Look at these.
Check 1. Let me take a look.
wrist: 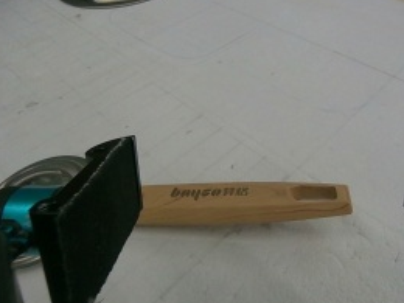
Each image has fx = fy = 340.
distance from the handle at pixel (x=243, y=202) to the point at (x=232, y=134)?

The distance separating the handle at pixel (x=243, y=202) and the point at (x=232, y=134) is roughly 2.9in.

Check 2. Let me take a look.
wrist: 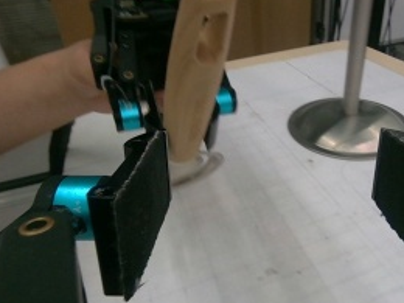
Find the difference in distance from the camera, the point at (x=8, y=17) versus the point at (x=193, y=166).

How much farther the point at (x=8, y=17) is than the point at (x=193, y=166) from the camera: 74.1in.

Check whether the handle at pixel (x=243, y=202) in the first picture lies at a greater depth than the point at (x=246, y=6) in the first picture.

no

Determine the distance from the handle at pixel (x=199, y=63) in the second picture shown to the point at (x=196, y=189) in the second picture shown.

The handle at pixel (x=199, y=63) in the second picture shown and the point at (x=196, y=189) in the second picture shown are 9.3in apart.

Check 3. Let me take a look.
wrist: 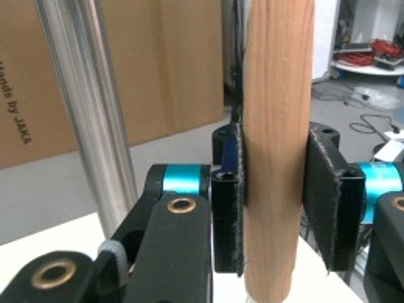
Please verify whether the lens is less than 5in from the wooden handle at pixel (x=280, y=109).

yes

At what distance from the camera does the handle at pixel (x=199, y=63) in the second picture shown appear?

The distance between the lens and the handle at pixel (x=199, y=63) in the second picture shown is 4.6in.

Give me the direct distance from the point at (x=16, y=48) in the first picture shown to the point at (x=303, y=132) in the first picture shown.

The point at (x=16, y=48) in the first picture shown and the point at (x=303, y=132) in the first picture shown are 10.9in apart.

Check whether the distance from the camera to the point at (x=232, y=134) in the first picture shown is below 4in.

no

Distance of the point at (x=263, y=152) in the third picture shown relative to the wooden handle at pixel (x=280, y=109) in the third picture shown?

The straight-line distance between the wooden handle at pixel (x=280, y=109) in the third picture shown and the point at (x=263, y=152) in the third picture shown is 0.5in.

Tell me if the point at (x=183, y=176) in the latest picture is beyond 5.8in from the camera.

no

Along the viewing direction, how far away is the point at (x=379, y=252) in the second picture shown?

The point at (x=379, y=252) in the second picture shown appears at a camera distance of 9.8in.

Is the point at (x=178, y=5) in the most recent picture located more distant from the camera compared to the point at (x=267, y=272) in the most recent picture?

yes

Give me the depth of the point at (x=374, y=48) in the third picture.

The photo places the point at (x=374, y=48) in the third picture at a depth of 96.3in.

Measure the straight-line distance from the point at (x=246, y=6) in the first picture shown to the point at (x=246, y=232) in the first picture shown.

The distance of the point at (x=246, y=6) in the first picture shown from the point at (x=246, y=232) in the first picture shown is about 10.3in.

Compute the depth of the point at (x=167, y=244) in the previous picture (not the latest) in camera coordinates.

The distance from the camera to the point at (x=167, y=244) in the previous picture (not the latest) is 11.4in.

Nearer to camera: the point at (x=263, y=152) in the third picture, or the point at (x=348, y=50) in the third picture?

The nearer to the camera, of the point at (x=263, y=152) in the third picture and the point at (x=348, y=50) in the third picture, is the point at (x=263, y=152) in the third picture.

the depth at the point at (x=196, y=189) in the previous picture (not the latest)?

From the lens, the point at (x=196, y=189) in the previous picture (not the latest) is about 13.6in away.

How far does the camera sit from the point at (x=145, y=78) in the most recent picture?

The point at (x=145, y=78) in the most recent picture sits 68.5in from the camera.

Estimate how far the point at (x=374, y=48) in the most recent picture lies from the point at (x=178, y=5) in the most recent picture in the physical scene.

As the crow flies, the point at (x=178, y=5) in the most recent picture to the point at (x=374, y=48) in the most recent picture is 65.4in.

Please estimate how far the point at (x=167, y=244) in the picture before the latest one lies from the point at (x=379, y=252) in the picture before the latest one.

Going straight from the point at (x=167, y=244) in the picture before the latest one to the point at (x=379, y=252) in the picture before the latest one covers 6.7in.

